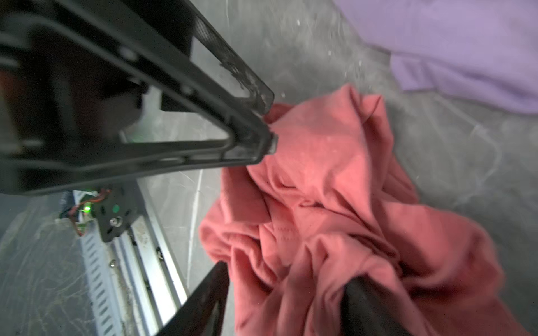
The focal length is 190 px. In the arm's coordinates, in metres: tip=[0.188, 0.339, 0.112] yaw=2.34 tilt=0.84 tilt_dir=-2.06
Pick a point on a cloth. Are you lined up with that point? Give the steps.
Cloth: at (335, 203)
Spot straight below the gripper: (310, 250)
Gap right in the picture ≈ 0.029 m
Gap up in the picture ≈ 0.030 m
Picture right, in the arm's axes = (cos(yaw), sin(yaw)) = (cos(2.34), sin(2.34)) = (-0.696, 0.718)
Picture up, in the arm's axes = (-sin(yaw), cos(yaw)) = (-0.718, -0.696)
Move = gap right · picture right + gap up · picture up = 0.029 · (-0.696, 0.718) + 0.030 · (-0.718, -0.696) = (-0.042, 0.000) m
New position = tip + move = (0.188, 0.339) + (-0.042, 0.000) = (0.146, 0.339) m
Length of the move = √((-0.042)² + 0.000²) = 0.042 m
Lined up (within 0.02 m)? 0.042 ≥ 0.02, so no
